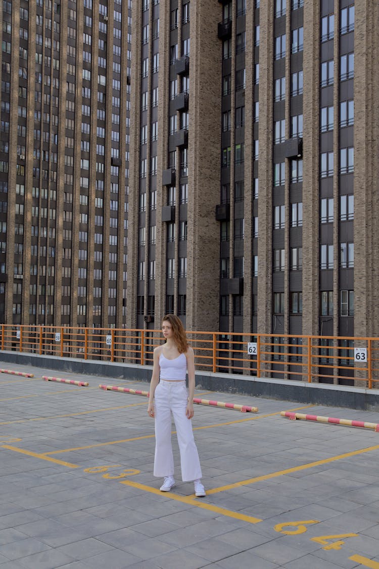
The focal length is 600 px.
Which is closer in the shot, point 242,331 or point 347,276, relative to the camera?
point 347,276

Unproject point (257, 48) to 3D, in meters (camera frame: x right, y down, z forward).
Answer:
(5.86, -20.14, 50.97)

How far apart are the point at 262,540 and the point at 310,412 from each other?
748 centimetres

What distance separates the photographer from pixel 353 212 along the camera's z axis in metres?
42.3

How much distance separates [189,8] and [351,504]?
57244 millimetres

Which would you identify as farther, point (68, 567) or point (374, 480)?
point (374, 480)

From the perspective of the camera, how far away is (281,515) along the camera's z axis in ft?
19.6

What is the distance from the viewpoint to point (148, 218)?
198 ft

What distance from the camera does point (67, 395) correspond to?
15.6m

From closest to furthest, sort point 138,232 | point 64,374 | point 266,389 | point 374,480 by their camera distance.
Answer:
point 374,480 → point 266,389 → point 64,374 → point 138,232

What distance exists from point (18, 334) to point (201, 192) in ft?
101

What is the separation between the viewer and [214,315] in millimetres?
53188

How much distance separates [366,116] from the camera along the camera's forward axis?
41.8 metres

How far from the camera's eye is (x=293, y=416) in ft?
38.4

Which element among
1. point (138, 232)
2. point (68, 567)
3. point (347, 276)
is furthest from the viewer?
point (138, 232)

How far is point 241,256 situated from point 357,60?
1803cm

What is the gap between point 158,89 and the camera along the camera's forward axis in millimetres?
59156

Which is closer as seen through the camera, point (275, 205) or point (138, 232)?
point (275, 205)

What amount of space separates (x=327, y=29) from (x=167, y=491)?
44929 millimetres

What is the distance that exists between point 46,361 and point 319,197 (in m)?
28.1

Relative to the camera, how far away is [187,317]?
174 ft

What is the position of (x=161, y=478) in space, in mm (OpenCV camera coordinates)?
(-354, 2445, 7527)

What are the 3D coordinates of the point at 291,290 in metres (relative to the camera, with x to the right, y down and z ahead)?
(7.96, 0.43, 46.34)
